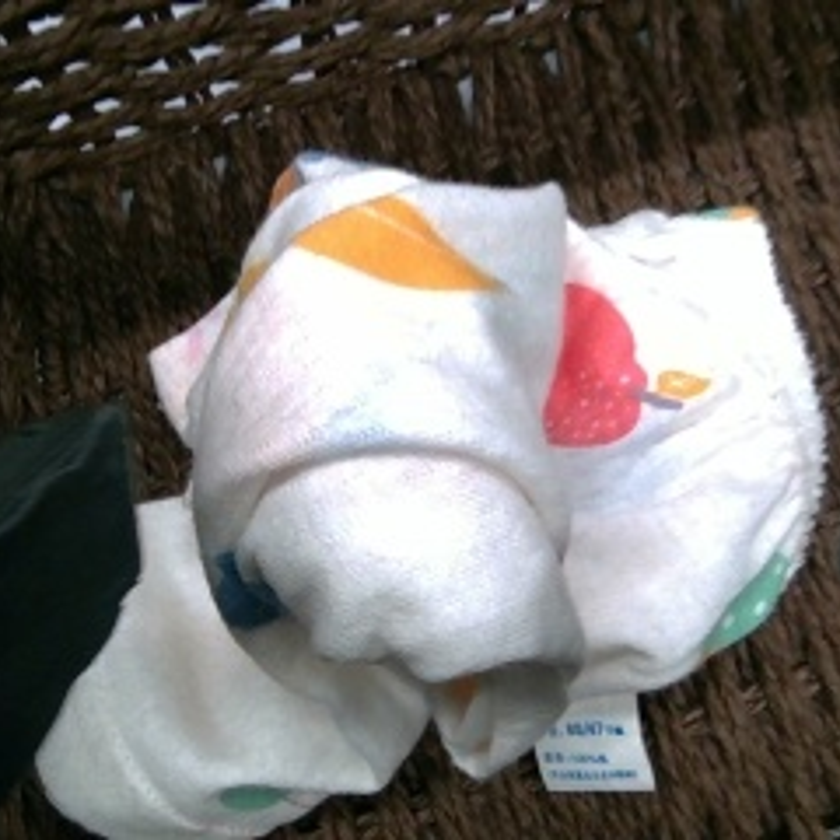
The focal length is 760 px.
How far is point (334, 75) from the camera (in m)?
0.174
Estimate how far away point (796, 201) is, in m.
0.170
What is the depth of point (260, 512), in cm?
8.7
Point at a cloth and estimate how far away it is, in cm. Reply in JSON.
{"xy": [187, 750], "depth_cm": 12.2}
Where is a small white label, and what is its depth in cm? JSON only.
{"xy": [589, 750], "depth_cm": 14.1}
